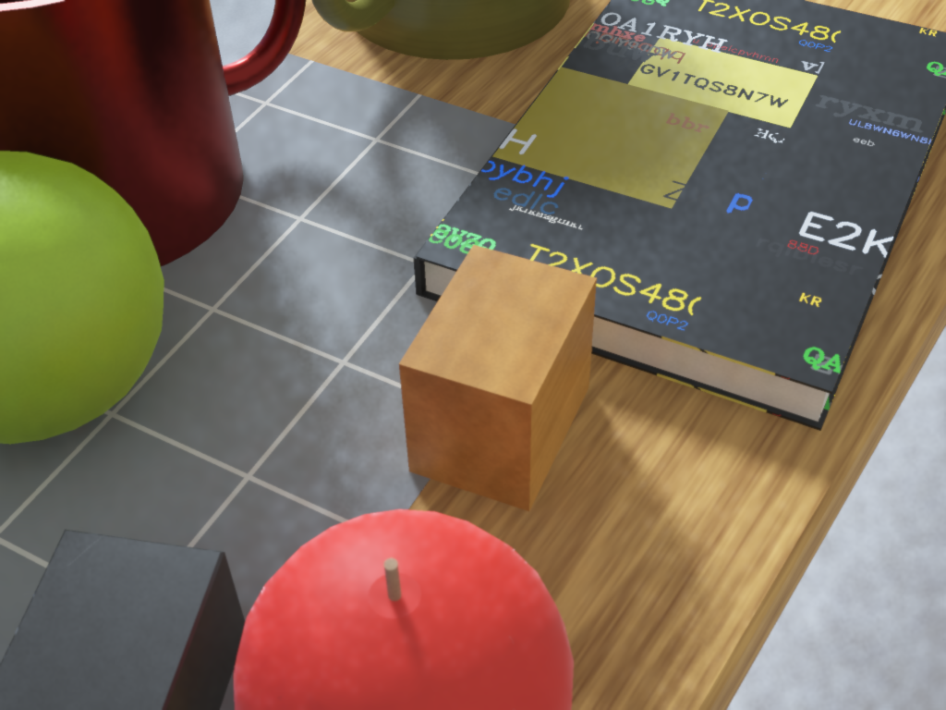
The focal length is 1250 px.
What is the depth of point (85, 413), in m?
0.31
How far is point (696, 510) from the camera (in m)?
0.31
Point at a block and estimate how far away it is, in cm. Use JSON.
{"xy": [498, 375], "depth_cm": 29.1}
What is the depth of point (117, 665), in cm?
25.1
